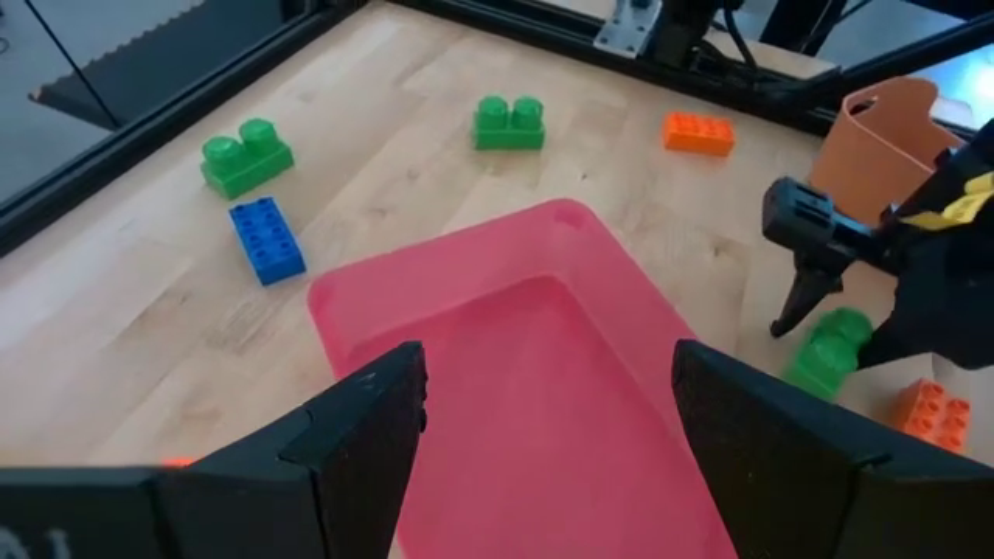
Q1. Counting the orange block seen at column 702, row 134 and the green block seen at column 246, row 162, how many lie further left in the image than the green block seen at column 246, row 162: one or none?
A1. None.

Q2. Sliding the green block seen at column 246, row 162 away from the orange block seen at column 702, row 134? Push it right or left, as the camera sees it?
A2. Left.

